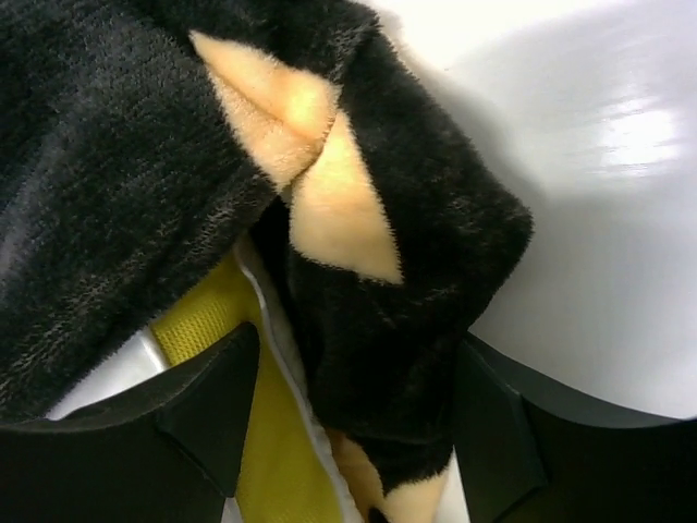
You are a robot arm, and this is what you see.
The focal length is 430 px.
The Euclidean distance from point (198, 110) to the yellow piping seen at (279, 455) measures 10.7 cm.
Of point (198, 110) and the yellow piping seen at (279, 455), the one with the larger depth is the yellow piping seen at (279, 455).
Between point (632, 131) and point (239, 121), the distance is 10.1 cm.
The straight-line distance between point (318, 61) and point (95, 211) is 7.2 cm.
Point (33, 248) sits 11.2 cm from the camera.
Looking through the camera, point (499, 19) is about 11.4 cm away.
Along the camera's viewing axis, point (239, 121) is 11.4 cm out.
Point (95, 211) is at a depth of 11.2 cm.
